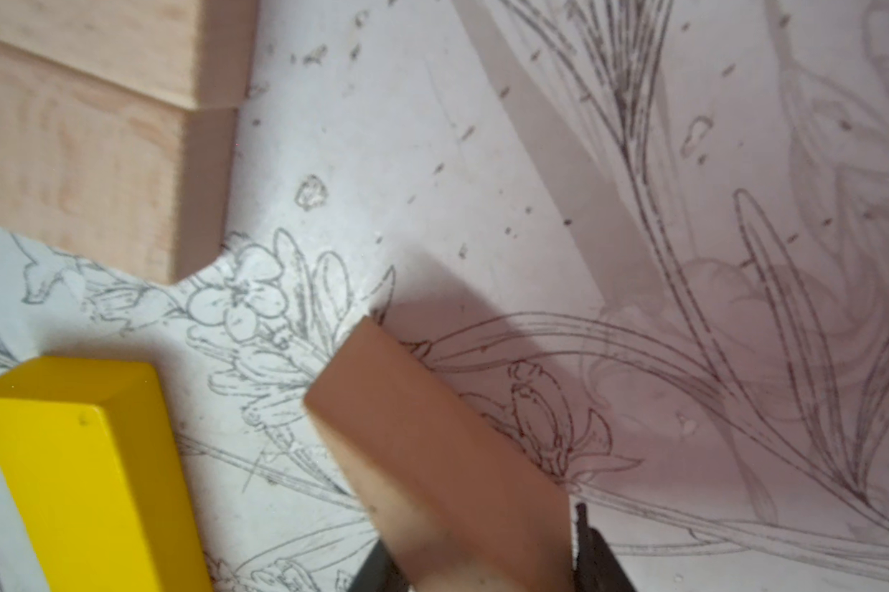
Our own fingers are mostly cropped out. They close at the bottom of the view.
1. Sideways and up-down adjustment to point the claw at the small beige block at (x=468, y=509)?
Left: 0.4 centimetres, up: 2.0 centimetres.
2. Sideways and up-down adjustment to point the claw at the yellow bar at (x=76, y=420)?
Left: 8.3 centimetres, up: 2.2 centimetres.
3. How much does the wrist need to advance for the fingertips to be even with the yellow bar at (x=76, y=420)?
About 1.2 centimetres.
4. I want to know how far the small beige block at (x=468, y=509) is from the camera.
About 8.2 centimetres.
